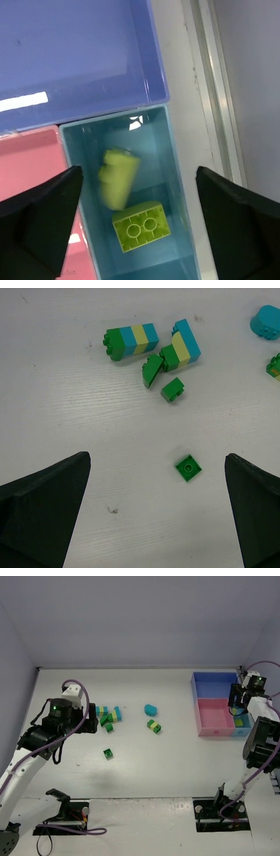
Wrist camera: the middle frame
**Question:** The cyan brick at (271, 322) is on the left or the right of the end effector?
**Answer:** right

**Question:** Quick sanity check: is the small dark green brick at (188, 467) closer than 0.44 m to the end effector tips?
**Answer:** Yes.

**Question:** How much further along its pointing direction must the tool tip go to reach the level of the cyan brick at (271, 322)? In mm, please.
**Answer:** 299

